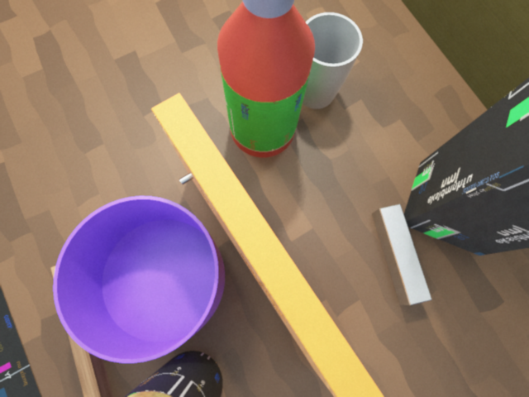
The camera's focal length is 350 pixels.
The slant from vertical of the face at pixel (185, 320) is 90 degrees.
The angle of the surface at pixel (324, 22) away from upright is 1 degree.
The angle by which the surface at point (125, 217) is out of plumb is 1 degree.
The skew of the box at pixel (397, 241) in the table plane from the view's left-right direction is 77 degrees.
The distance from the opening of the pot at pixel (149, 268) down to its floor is 7.0 cm.
